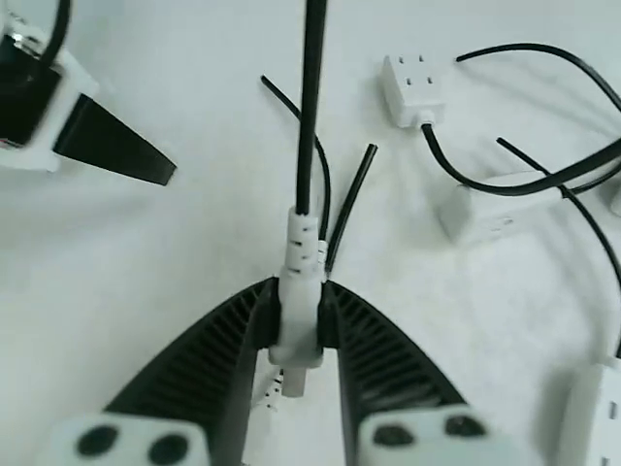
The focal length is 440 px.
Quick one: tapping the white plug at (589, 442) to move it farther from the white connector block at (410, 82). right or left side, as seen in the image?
Left.

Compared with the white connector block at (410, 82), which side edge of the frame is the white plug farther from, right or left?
Left.

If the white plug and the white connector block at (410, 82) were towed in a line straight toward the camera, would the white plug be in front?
Yes.

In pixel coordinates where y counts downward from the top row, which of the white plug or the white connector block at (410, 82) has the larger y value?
The white plug.

